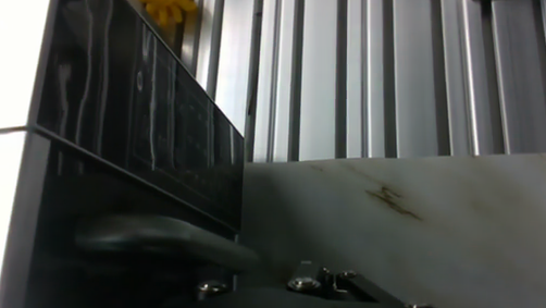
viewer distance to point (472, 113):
0.39 m.
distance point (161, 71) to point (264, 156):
0.19 m.
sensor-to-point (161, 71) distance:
0.25 m.
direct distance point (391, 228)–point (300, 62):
0.16 m.
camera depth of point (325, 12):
0.45 m.
